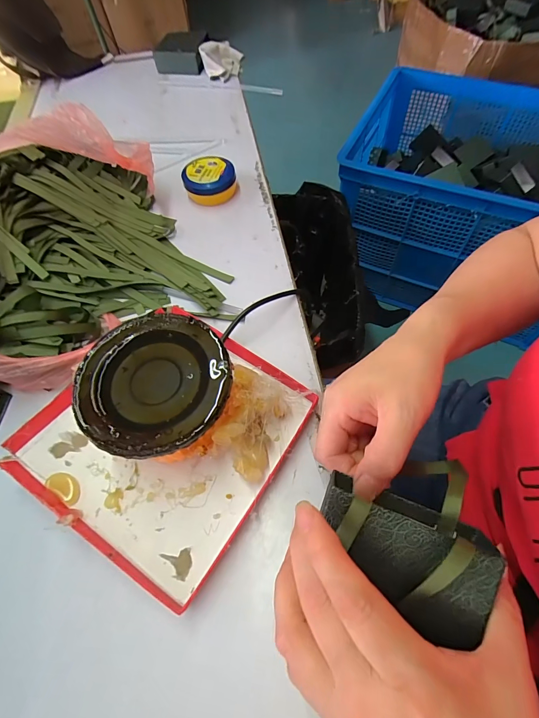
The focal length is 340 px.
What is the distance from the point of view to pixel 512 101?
3.383ft

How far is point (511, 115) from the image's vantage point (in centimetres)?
104.3

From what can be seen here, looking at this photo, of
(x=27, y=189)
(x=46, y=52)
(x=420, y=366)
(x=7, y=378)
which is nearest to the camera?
(x=420, y=366)

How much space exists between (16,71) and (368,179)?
0.78 metres

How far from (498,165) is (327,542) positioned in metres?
1.27

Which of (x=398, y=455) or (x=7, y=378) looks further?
(x=7, y=378)

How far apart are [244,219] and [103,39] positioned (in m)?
2.48

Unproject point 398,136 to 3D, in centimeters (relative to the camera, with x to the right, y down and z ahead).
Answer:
(48.5, -83.7, 123.3)

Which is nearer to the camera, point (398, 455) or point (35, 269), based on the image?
point (398, 455)

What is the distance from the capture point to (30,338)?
35.1cm

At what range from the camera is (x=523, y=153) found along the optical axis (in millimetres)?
1030

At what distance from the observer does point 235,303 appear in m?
0.40

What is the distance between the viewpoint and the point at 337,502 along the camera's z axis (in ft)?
0.63

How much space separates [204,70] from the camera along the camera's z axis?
0.65 m

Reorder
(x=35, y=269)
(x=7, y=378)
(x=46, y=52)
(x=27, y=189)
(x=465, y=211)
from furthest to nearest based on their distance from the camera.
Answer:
1. (x=465, y=211)
2. (x=46, y=52)
3. (x=27, y=189)
4. (x=35, y=269)
5. (x=7, y=378)

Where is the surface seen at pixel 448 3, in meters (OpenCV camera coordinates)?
(0.757, -1.508, 1.362)

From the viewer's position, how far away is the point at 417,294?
3.755ft

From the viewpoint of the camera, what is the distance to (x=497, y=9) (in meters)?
1.27

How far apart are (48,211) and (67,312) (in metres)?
0.15

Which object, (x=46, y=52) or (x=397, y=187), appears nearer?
(x=46, y=52)

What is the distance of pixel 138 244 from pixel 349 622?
439mm

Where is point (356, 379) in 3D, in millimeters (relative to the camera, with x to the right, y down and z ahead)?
(58, 13, 226)

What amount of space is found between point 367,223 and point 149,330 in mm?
919
